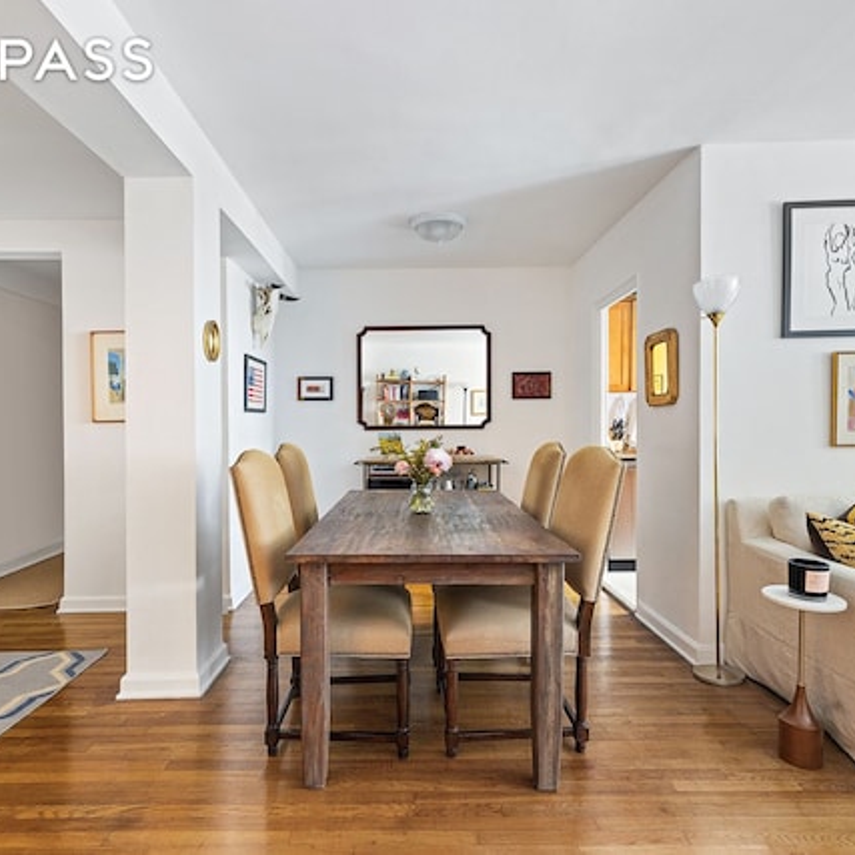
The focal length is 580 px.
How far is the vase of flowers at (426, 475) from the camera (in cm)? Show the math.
Edges: (423, 439), (423, 514)
Actual size: about 32.2 cm
Apparent size = 514 - 439 = 75 px
Depth = focal length * actual size / apparent size = 580 * 32.2 / 75 = 249.0 cm
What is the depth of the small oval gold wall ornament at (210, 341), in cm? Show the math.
Edges: (211, 319), (212, 363)
Actual size: about 20.1 cm
Apparent size = sqrt((212 - 211)^2 + (363 - 319)^2) = 44 px
Depth = focal length * actual size / apparent size = 580 * 20.1 / 44 = 265.0 cm
